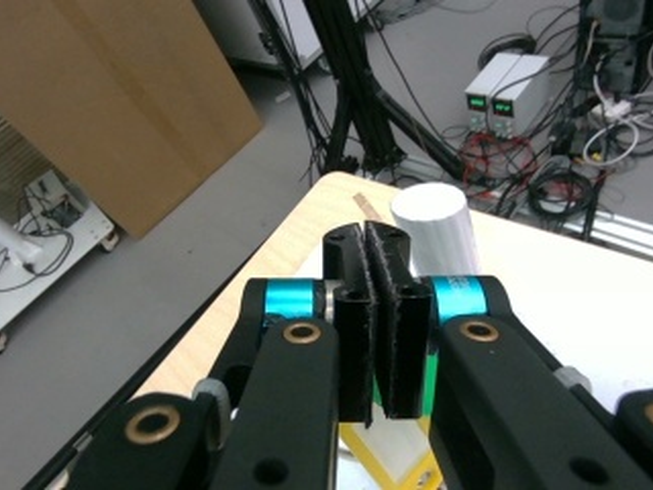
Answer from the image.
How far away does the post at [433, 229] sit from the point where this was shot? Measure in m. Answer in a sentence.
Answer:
The post at [433, 229] sits about 0.11 m away.
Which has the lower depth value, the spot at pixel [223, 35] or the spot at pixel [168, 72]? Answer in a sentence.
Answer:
That would be the spot at pixel [168, 72].
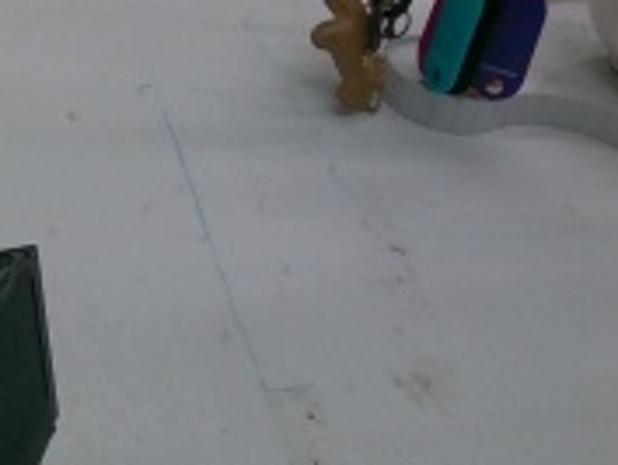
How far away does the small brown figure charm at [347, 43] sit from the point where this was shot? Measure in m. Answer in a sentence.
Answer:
The small brown figure charm at [347, 43] sits about 0.30 m away.
